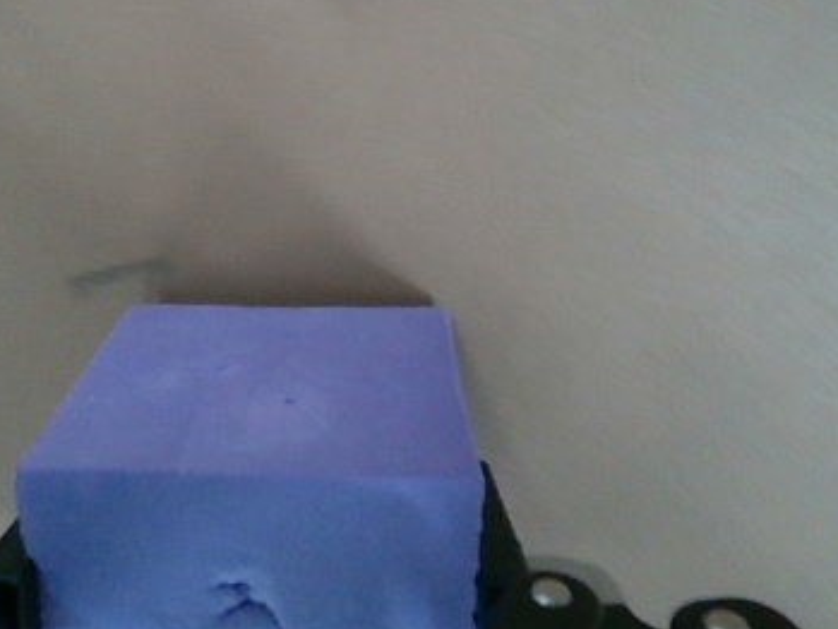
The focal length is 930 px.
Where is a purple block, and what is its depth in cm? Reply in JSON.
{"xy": [253, 488], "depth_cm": 11.5}
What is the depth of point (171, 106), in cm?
16.9
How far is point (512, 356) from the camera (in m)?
0.176
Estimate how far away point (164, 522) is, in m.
0.116
